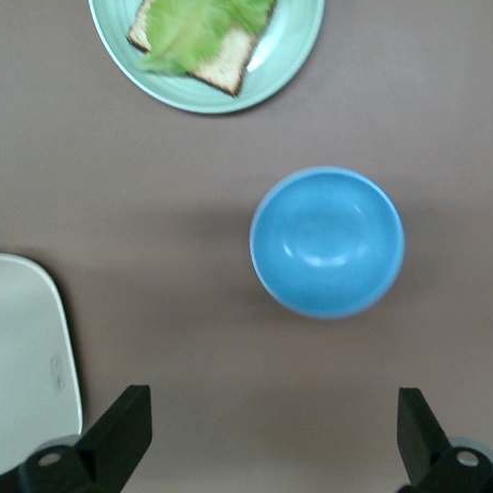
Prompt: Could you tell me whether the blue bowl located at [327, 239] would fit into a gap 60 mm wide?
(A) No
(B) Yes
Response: A

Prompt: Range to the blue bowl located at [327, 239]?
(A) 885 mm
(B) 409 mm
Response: B

